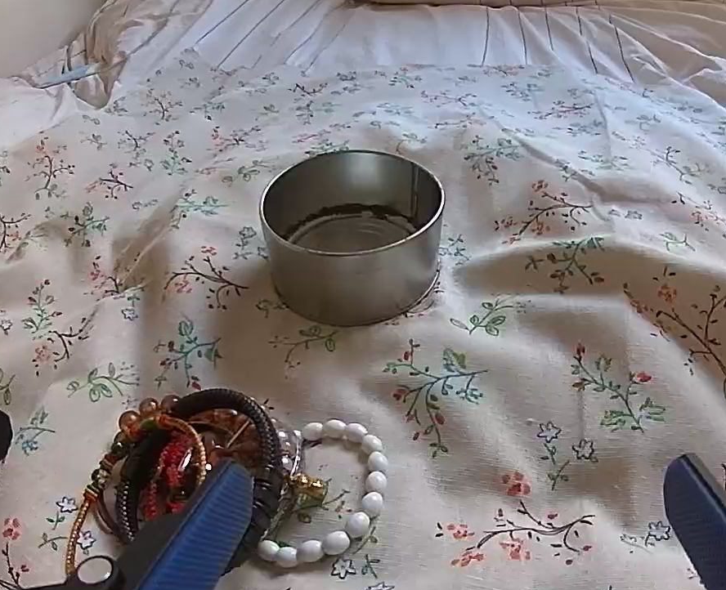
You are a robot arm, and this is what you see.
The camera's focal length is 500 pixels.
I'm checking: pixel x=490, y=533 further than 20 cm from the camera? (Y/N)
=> N
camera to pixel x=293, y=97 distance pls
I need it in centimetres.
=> 51.4
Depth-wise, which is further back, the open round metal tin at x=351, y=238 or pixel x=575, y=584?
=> open round metal tin at x=351, y=238
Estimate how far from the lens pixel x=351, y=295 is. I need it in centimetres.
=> 25.2
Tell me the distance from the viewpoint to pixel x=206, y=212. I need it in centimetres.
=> 32.7
